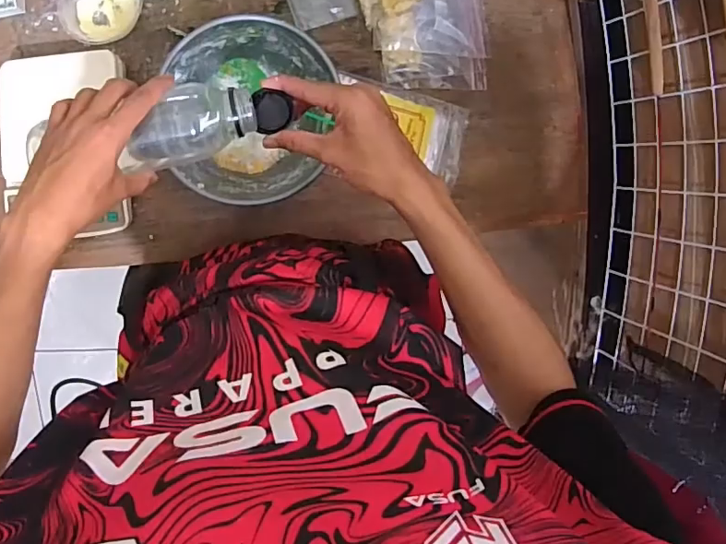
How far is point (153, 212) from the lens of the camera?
644 mm

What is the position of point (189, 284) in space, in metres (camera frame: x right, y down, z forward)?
(-0.156, 0.012, 0.498)

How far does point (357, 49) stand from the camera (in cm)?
66.2

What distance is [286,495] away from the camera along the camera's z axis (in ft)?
0.867

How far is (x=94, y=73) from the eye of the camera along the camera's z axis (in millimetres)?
560

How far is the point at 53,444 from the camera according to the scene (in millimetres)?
314

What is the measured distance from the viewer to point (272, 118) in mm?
462

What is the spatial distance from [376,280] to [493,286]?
0.110 meters

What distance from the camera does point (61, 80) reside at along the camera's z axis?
54.4 centimetres

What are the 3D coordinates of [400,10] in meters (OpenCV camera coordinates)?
(0.057, -0.303, 0.623)

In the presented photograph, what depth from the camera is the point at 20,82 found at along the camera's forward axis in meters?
0.540

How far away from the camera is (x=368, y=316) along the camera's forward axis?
17.76 inches

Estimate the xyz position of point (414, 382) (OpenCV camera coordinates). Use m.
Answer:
(0.040, 0.081, 0.415)

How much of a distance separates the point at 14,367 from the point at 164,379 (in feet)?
0.369
